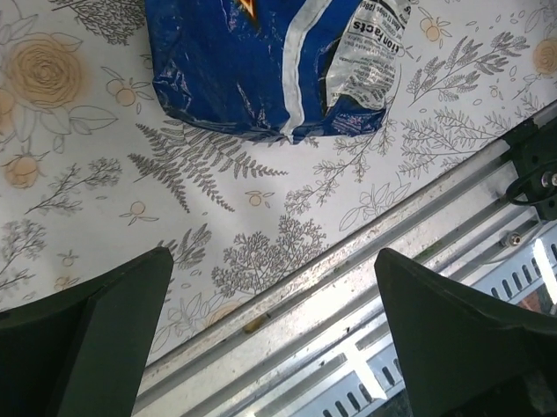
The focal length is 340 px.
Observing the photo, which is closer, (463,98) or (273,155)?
(273,155)

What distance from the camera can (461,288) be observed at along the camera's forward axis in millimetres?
98

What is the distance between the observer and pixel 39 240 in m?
0.201

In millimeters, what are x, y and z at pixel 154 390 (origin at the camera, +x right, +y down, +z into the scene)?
(-83, 121, 224)

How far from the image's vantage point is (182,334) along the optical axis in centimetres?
22.5

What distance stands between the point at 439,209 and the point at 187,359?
212mm

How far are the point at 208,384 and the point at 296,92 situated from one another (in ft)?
0.648

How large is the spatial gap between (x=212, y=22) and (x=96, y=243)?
144mm

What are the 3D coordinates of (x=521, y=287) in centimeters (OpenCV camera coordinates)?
(20.4, 6.6, 28.1)

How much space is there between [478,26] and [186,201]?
0.246 meters

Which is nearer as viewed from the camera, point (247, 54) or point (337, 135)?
point (247, 54)

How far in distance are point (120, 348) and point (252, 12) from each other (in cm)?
14.1

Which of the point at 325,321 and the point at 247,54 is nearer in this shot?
the point at 247,54

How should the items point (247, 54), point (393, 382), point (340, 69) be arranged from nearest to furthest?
point (247, 54) < point (340, 69) < point (393, 382)

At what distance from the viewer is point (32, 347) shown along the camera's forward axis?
68 mm

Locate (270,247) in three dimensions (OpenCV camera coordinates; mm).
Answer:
(-5, 27, 232)

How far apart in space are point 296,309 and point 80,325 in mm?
174

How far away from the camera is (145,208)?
212mm

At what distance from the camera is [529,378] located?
0.060 m

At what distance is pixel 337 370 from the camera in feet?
0.827

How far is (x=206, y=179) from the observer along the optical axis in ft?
0.718

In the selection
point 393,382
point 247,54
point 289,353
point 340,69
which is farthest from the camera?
point 393,382

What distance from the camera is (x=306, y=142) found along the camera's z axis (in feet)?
0.757
